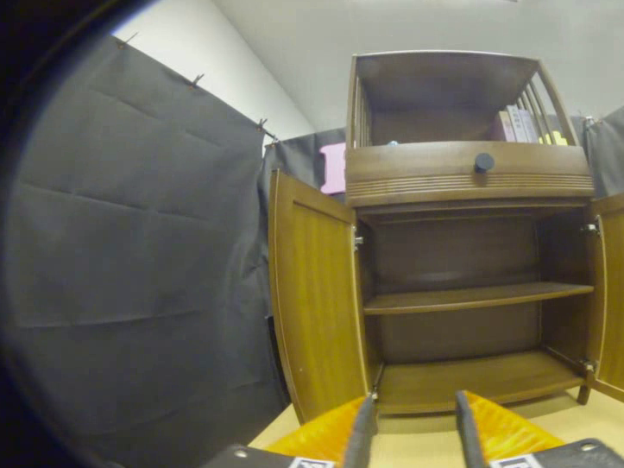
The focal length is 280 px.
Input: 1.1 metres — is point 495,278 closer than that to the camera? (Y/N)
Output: Y
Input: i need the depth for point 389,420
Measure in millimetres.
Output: roughly 606 millimetres
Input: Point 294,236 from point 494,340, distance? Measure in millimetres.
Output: roughly 906 millimetres
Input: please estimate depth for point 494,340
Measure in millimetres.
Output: roughly 799 millimetres
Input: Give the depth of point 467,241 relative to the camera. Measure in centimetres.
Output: roughly 86.0 centimetres
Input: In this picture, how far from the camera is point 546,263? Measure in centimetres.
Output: roughly 68.7 centimetres
